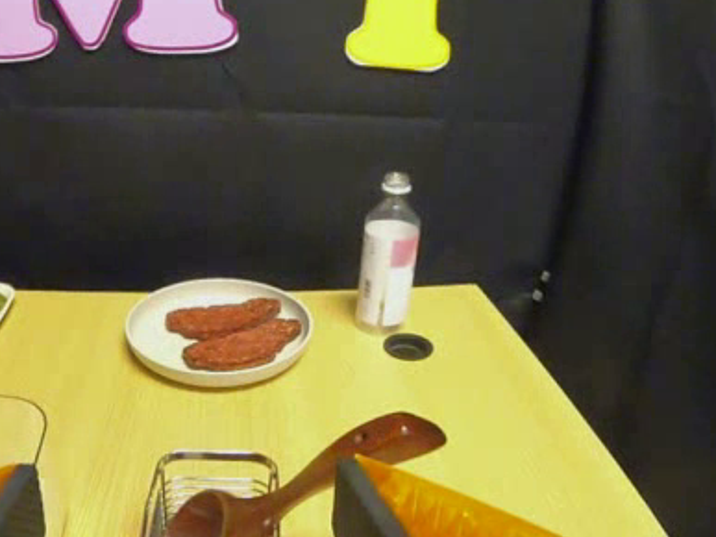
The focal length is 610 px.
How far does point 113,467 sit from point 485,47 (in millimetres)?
806

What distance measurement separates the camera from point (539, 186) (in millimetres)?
983

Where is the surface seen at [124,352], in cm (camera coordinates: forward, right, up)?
(59.1, -24.2, -10.6)

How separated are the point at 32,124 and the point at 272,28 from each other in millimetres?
362

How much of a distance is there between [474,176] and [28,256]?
27.43 inches

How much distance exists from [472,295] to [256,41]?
1.557 feet

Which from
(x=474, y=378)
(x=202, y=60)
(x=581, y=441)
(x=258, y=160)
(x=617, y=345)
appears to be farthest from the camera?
(x=617, y=345)

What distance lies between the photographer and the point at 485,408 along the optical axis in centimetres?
55.3

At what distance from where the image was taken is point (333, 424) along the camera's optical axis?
1.706 ft

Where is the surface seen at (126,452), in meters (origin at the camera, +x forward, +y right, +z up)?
(0.447, -0.181, -0.179)

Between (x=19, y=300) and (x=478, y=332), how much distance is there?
567 millimetres

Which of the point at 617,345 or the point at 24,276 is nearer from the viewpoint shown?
the point at 24,276

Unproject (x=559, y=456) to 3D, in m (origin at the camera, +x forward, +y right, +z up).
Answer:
(0.485, 0.188, -0.186)

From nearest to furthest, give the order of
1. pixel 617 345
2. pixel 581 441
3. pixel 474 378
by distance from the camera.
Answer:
pixel 581 441
pixel 474 378
pixel 617 345

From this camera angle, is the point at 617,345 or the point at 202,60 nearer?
the point at 202,60

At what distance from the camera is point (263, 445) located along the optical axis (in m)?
0.482

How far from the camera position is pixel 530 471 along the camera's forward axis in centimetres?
46.8

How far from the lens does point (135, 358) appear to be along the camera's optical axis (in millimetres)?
583

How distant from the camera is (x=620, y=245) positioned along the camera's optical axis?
2.974ft

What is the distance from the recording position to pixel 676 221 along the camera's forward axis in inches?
31.68

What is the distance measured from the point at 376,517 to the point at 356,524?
0.040 ft

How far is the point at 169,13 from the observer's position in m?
0.674

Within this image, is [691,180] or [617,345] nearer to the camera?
[691,180]
